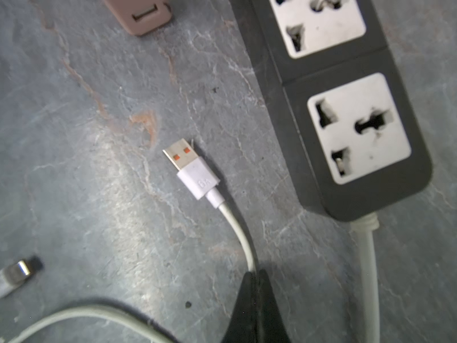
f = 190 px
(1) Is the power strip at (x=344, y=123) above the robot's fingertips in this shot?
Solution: yes
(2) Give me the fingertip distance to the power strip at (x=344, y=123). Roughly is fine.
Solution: approx 8 centimeters
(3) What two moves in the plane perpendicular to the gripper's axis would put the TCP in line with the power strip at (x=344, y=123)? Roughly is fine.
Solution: 3 centimeters to the right and 7 centimeters up
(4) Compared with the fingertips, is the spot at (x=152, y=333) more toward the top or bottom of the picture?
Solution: bottom
